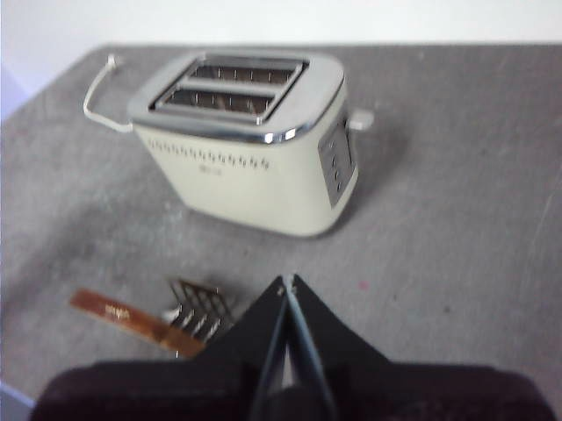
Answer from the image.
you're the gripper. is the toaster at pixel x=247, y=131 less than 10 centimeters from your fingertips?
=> no
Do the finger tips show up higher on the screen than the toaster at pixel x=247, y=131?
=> no
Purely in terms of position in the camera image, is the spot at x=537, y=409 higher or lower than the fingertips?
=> lower
